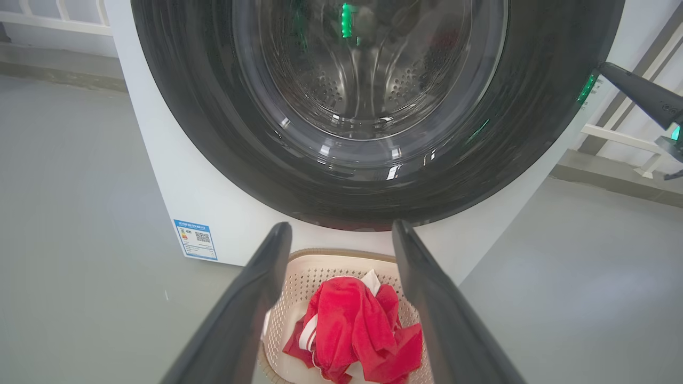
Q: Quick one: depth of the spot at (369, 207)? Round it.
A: Somewhere near 39 cm.
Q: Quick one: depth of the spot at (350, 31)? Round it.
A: Somewhere near 32 cm.
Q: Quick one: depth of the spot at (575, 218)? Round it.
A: Somewhere near 104 cm.
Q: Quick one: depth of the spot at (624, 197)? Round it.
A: Somewhere near 127 cm.
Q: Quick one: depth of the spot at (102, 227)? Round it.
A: Somewhere near 63 cm.
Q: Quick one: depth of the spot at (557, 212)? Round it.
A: Somewhere near 106 cm.
